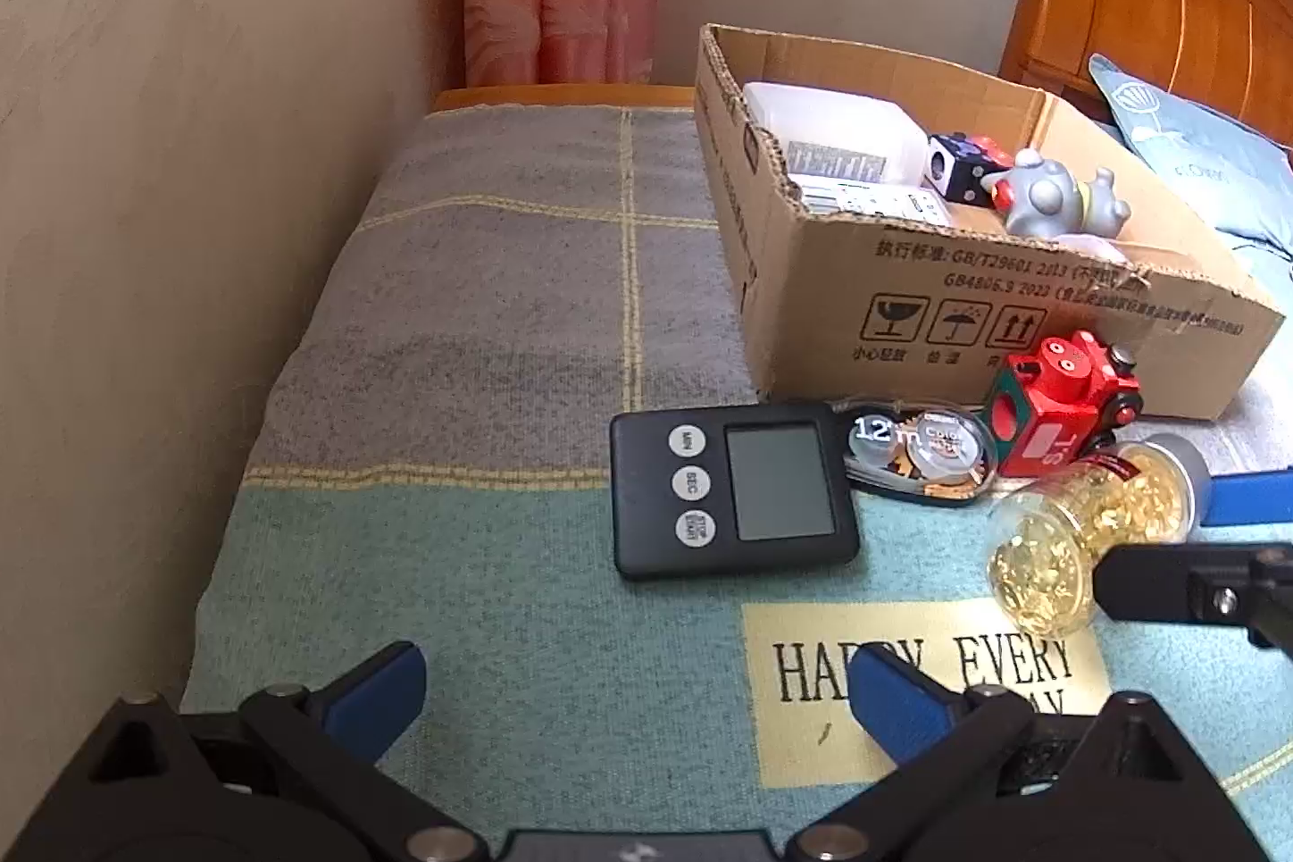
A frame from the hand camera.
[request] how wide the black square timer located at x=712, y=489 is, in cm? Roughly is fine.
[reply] 7 centimetres
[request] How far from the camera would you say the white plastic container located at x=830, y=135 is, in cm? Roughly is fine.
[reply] 26 centimetres
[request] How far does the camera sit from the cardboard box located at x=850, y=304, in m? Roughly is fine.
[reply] 0.19 metres
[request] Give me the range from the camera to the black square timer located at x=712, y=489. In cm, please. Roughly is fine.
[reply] 19 centimetres
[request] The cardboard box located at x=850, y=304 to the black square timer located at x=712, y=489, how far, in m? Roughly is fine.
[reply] 0.07 metres
